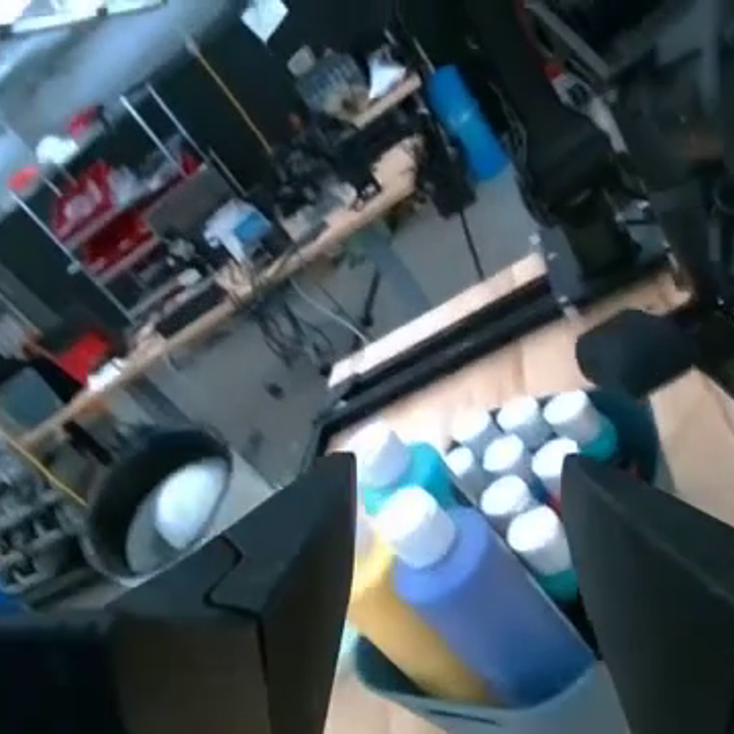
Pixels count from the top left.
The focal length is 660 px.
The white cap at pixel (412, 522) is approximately 34 mm in width.
